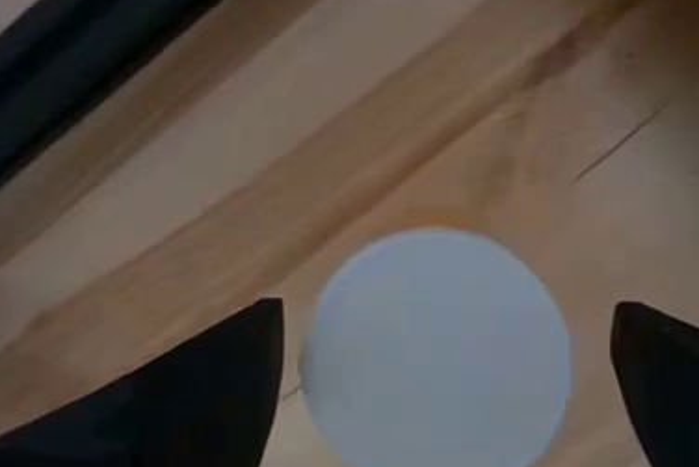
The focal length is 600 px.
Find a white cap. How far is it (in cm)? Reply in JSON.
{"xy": [435, 361], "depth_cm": 9.6}
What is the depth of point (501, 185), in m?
0.16
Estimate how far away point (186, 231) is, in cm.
16.0
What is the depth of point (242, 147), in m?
0.16
